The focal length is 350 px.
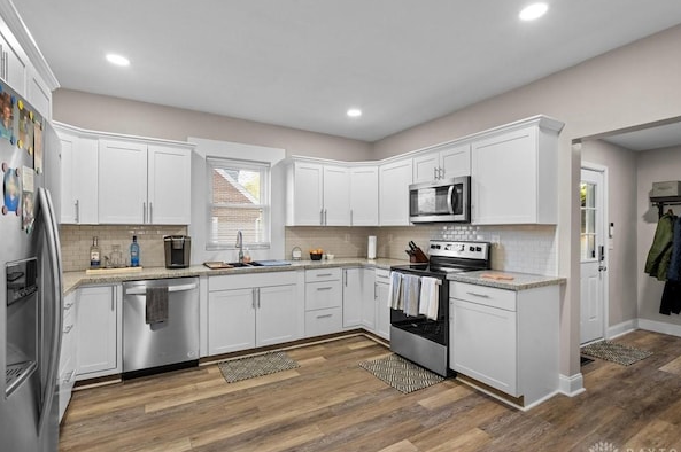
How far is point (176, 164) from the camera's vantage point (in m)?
3.74

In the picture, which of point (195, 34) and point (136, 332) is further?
point (136, 332)

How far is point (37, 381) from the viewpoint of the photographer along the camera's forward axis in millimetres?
1336

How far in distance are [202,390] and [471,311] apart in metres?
2.39

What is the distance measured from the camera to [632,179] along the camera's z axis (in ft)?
15.7

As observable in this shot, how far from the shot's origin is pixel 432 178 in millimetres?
3886

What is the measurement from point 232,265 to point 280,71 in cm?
217

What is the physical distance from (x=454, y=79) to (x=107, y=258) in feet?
12.5

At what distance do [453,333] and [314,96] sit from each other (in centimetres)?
270

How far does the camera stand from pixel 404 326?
3676mm

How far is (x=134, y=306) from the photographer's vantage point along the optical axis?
321 cm

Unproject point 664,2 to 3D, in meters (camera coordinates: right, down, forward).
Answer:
(1.94, -1.34, 2.08)

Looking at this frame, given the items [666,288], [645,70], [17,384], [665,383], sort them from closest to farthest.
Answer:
1. [17,384]
2. [645,70]
3. [665,383]
4. [666,288]

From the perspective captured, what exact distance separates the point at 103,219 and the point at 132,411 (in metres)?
1.79

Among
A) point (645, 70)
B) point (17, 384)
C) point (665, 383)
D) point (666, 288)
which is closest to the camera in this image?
point (17, 384)

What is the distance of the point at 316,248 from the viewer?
4.91m

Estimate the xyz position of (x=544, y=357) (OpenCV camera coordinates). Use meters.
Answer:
(1.68, 1.08, 2.84)

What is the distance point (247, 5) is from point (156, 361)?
3080 millimetres

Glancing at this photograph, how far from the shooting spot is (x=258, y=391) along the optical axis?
2.97 meters

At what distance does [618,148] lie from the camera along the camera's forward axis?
4.58 metres

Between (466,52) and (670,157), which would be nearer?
(466,52)

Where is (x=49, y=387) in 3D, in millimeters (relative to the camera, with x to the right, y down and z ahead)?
(-1121, 623, 1371)

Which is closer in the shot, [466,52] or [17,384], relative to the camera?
[17,384]
